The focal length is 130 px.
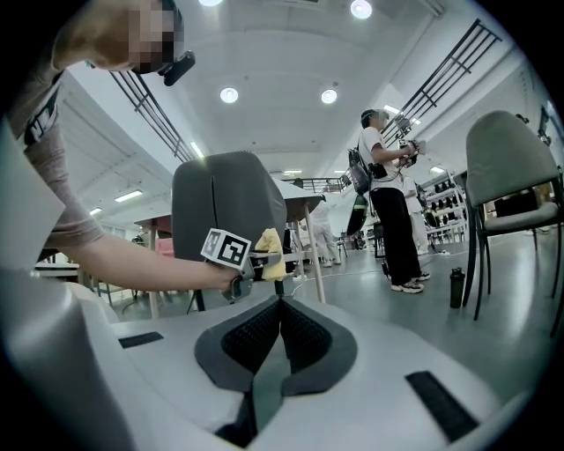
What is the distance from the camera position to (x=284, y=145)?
7003 mm

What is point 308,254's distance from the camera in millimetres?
931

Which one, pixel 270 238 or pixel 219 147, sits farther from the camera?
pixel 219 147

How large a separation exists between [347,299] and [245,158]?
1.337 meters

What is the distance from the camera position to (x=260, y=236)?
1.372 feet

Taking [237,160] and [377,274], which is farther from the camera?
[377,274]

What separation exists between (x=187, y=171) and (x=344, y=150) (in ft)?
28.684

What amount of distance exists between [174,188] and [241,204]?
10.25 inches

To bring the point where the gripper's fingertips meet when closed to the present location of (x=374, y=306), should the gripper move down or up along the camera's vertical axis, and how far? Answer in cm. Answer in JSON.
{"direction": "down", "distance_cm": 55.7}

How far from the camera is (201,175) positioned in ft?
1.270

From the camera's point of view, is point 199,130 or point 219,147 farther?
point 219,147

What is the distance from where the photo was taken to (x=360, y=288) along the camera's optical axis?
1.266 meters

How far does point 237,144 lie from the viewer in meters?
6.427

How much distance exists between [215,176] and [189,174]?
9.8 cm

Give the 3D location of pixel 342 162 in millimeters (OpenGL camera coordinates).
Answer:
(4282, 4663, -8236)

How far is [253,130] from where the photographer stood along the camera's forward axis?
5.699 metres

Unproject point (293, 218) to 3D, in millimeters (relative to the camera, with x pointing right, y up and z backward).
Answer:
(105, 90, -1159)

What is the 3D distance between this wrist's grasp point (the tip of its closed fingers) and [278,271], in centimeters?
29.1

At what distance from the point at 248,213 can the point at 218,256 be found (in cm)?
19.3

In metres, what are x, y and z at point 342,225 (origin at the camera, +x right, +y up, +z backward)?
(3.624, 0.239, -7.441)

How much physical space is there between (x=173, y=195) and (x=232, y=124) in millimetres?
6942

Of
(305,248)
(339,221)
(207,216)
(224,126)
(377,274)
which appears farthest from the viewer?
(339,221)

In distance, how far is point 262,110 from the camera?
4643 millimetres

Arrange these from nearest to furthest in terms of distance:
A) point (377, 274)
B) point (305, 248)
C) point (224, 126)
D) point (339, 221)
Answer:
point (377, 274)
point (305, 248)
point (224, 126)
point (339, 221)

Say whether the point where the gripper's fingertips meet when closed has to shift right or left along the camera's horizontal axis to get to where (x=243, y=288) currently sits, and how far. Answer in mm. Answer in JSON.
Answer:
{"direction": "left", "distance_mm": 86}

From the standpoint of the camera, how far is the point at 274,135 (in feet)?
20.238

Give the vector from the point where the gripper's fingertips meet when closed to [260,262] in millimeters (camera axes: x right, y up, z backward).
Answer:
(-47, -33, -231)
